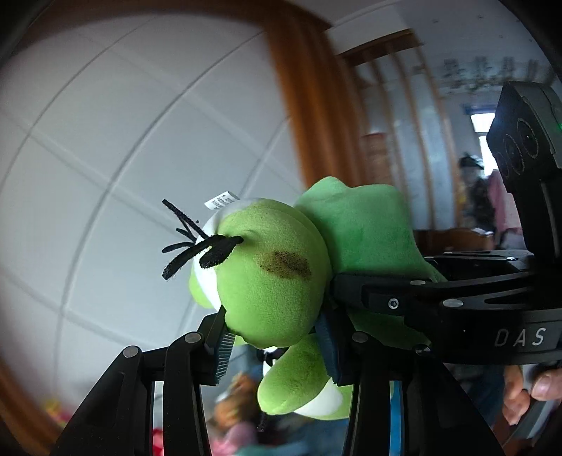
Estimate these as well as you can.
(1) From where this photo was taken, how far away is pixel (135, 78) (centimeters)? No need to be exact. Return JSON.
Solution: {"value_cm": 48}
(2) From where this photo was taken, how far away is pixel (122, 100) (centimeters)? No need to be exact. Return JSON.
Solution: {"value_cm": 48}
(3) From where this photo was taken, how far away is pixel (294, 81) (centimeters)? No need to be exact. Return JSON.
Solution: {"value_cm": 76}
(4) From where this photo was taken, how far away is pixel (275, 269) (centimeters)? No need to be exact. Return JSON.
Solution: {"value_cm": 10}
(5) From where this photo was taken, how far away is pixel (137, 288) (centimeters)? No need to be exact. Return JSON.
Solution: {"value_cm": 57}
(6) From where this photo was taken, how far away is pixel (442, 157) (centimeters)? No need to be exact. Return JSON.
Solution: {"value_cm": 109}
